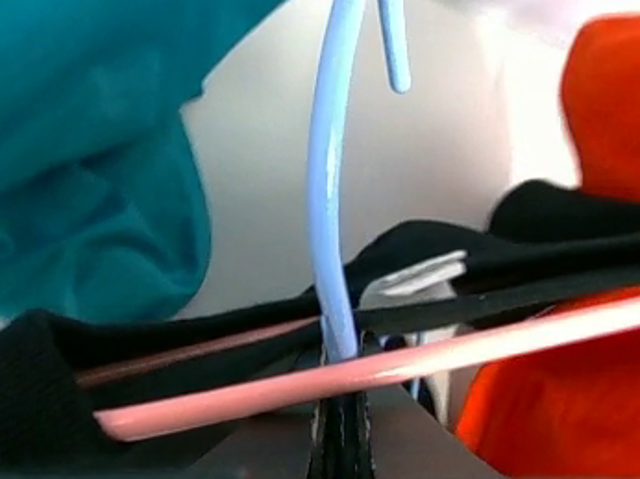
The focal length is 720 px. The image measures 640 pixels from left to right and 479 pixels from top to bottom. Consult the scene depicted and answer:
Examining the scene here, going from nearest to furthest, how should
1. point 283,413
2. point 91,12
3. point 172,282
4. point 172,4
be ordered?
point 283,413
point 91,12
point 172,4
point 172,282

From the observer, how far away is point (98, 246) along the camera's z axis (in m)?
0.485

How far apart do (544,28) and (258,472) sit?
62.1 cm

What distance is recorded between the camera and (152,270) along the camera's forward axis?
502 mm

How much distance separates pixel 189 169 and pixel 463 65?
0.253 m

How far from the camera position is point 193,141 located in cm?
54.9

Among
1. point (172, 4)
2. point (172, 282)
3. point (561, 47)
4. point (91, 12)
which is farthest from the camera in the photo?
point (561, 47)

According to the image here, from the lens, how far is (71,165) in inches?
19.60

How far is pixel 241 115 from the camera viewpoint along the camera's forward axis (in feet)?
1.840

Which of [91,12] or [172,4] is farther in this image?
[172,4]

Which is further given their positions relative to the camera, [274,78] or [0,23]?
[274,78]

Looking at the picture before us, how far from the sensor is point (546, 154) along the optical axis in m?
0.626

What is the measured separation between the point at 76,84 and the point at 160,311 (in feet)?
0.529

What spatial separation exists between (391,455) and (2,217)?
1.478ft

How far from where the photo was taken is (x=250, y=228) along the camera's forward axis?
0.551 metres

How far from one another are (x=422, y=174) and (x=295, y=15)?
0.537 feet

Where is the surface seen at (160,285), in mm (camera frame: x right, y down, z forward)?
(-110, 32, 503)

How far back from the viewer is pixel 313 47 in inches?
22.98

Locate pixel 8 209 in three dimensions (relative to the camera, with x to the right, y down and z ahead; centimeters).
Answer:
(-20.3, -1.9, 47.8)

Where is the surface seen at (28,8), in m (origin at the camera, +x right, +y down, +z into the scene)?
(-0.105, -0.083, 0.265)

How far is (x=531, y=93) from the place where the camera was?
630 millimetres

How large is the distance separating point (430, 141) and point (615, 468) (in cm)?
32.3

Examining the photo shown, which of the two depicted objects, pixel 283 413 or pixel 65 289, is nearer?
pixel 283 413
